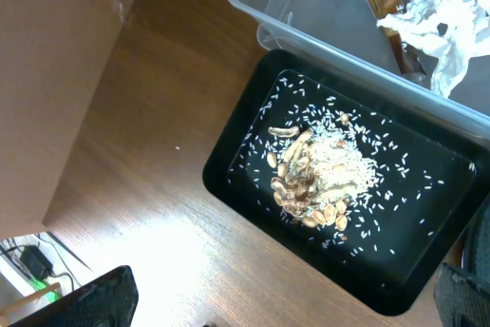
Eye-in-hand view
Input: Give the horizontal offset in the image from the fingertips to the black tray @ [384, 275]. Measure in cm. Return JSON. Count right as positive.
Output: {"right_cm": 10.6}
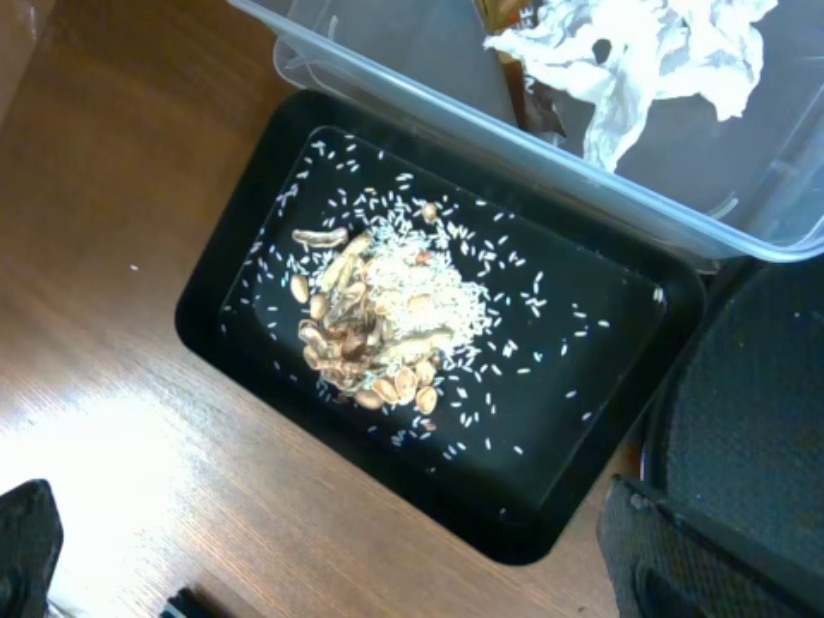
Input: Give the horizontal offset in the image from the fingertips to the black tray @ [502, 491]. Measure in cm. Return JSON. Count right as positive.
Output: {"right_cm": 10.3}
